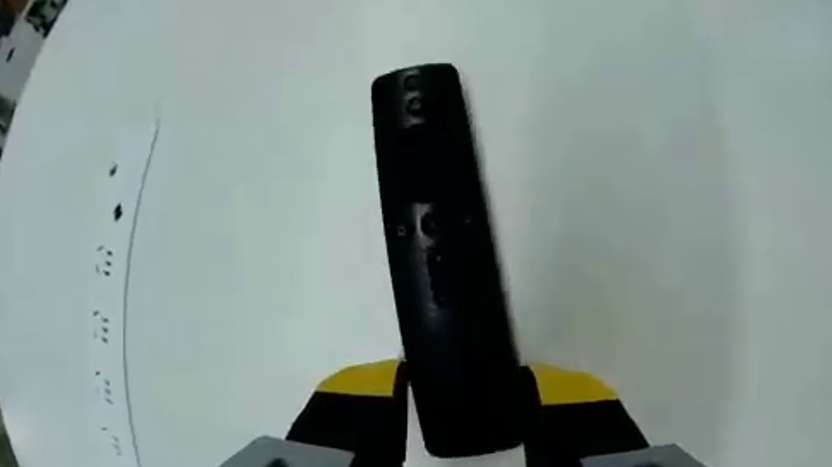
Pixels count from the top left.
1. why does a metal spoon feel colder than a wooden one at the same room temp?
Metal conducts heat away from your hand faster than wood does.
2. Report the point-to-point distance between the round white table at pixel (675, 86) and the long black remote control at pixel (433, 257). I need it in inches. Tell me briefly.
About 5.8 inches.
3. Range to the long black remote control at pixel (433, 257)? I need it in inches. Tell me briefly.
Approximately 4.4 inches.
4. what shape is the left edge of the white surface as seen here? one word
curved
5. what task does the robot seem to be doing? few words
picking up or placing a remote
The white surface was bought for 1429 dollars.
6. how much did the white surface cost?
1429 dollars
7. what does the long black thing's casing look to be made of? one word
plastic
